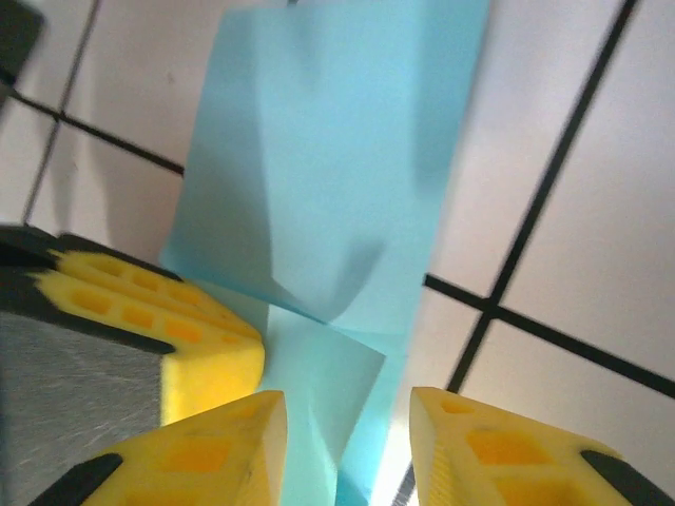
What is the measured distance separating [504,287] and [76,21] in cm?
21.3

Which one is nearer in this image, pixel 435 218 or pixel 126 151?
pixel 435 218

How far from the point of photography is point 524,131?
0.11m

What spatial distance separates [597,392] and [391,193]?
0.247 feet

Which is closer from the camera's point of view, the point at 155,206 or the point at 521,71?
the point at 521,71

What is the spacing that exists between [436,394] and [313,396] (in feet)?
0.19

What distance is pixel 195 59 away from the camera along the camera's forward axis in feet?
0.52

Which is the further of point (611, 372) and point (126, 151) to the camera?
point (126, 151)

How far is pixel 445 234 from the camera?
0.12 m

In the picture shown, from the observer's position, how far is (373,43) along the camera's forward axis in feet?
0.43

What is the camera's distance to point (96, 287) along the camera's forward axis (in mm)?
108

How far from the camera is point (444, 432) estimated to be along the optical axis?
2.73 inches

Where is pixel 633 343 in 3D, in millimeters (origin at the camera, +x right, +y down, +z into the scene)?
(72, 21, 100)

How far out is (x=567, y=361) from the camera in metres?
0.10

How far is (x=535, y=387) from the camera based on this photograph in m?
0.11

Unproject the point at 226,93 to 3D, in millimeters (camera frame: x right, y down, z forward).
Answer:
(-41, -60, 152)

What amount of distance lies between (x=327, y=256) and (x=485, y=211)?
0.161ft

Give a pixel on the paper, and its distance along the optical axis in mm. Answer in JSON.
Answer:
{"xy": [328, 158], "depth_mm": 135}
